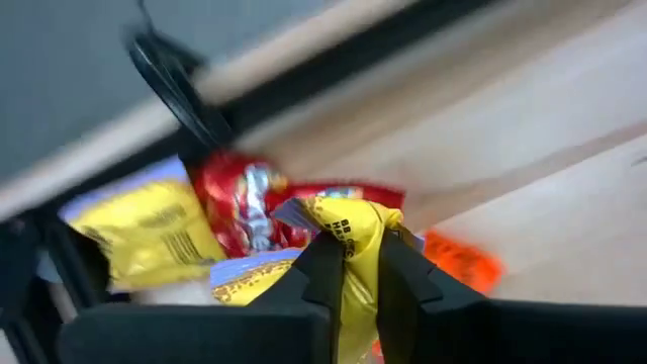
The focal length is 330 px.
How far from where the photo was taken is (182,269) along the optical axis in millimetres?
193

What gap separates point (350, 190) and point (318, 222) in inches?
3.54

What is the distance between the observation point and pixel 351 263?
0.282ft

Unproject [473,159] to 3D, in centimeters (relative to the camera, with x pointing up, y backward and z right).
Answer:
(1.4, -17.7, 8.0)

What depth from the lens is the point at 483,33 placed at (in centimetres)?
17.2

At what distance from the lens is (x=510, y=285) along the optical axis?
0.180 meters

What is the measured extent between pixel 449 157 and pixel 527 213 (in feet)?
0.169

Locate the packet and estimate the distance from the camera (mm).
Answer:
[348, 224], 85 mm

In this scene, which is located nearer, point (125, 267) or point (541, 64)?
point (541, 64)

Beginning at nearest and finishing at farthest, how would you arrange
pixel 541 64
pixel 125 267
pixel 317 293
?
pixel 317 293 < pixel 541 64 < pixel 125 267

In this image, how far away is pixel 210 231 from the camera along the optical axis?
187 millimetres

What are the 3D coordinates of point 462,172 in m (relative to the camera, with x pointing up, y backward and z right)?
(0.007, -0.179, 0.075)

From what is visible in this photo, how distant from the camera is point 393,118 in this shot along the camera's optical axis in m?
0.181

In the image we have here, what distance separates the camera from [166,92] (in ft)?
0.524

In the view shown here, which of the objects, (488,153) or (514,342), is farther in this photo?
(488,153)

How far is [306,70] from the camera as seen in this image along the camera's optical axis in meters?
0.176

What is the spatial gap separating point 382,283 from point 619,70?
0.178m

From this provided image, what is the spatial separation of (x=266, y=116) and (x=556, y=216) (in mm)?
168
